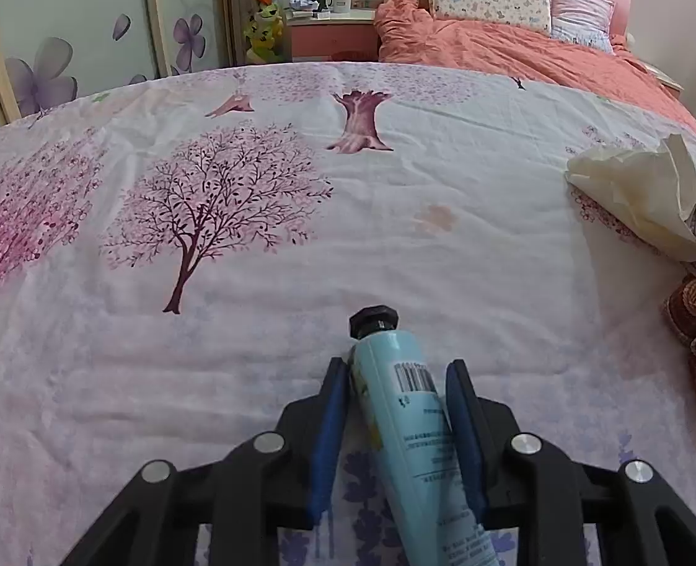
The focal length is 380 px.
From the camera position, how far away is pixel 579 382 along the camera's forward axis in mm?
123

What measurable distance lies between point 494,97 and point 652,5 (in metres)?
2.60

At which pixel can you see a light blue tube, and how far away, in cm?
(419,437), 9.4 cm

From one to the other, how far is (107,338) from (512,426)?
0.506 ft

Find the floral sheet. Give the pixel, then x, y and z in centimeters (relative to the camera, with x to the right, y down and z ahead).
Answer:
(215, 251), at (-6.1, -1.4, 16.7)

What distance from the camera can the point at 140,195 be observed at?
0.644 feet

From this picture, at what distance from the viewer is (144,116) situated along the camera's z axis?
267mm

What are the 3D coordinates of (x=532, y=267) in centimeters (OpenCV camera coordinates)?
(8.4, -0.7, 16.0)

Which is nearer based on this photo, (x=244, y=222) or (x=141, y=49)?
(x=244, y=222)

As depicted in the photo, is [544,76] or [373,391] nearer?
[373,391]

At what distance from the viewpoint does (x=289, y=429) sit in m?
0.09

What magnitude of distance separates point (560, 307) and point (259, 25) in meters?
2.03

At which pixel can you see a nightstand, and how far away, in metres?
(333,28), 1.489 metres

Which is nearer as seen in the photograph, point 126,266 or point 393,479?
point 393,479

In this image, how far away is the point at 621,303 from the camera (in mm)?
145

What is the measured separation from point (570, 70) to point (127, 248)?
157.2cm

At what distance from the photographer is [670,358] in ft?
0.41

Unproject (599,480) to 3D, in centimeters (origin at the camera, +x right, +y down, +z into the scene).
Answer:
(5.2, 4.3, 6.0)

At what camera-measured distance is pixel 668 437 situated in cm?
10.3

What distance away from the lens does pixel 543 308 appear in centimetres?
14.6
